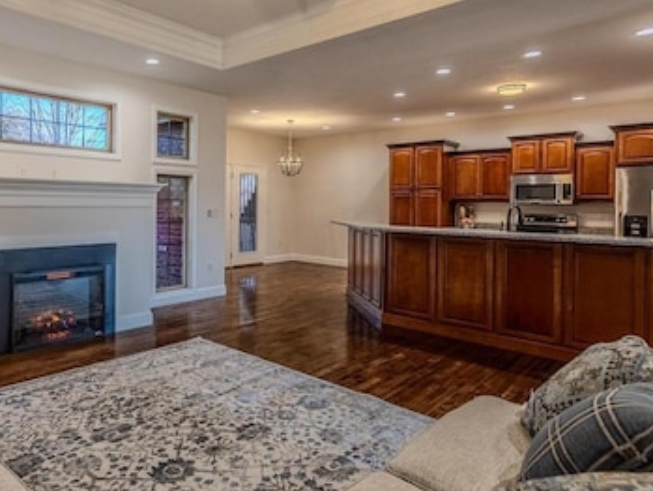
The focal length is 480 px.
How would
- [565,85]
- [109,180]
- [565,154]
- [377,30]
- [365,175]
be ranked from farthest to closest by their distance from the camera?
[365,175] > [565,154] > [565,85] > [109,180] > [377,30]

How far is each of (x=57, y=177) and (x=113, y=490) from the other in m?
3.60

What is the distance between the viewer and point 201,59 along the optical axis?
4909mm

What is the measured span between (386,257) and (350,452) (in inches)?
119

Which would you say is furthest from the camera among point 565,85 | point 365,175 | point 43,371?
point 365,175

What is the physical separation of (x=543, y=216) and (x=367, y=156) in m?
3.36

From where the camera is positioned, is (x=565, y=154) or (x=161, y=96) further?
(x=565, y=154)

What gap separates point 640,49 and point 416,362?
388cm

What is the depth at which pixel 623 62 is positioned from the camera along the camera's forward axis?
5.79 m

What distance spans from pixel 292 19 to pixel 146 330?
3.41 metres

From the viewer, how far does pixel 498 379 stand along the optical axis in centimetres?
405

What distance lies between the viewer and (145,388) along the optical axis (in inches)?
126

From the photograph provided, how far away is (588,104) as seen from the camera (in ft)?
26.6

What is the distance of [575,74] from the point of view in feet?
20.4

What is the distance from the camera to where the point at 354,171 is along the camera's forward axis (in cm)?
1031

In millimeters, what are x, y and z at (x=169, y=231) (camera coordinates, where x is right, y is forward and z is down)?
(-2102, 6118, -188)

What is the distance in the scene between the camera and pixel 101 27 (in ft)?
12.8

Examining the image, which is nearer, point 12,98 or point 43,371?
point 43,371

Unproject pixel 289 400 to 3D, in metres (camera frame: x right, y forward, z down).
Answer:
(-0.28, 3.22, 0.98)

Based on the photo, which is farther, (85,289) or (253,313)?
(253,313)

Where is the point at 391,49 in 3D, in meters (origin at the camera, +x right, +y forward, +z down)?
(0.60, 4.82, -1.94)

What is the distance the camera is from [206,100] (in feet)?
20.4

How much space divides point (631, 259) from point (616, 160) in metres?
3.89
